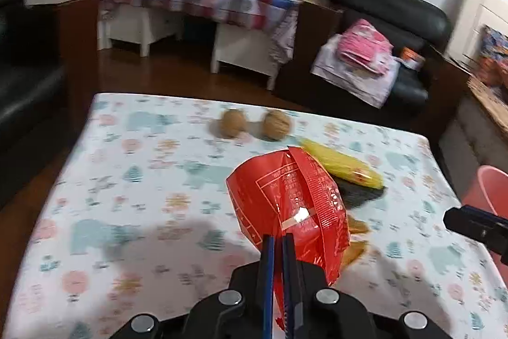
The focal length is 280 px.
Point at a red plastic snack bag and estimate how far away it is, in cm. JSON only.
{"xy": [280, 193], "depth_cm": 13.2}
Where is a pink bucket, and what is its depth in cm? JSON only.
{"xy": [493, 191], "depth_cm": 41.8}
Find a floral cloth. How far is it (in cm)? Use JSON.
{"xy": [138, 230], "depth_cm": 21.4}
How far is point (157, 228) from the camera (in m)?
0.221
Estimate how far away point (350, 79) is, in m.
1.239
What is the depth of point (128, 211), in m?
0.223
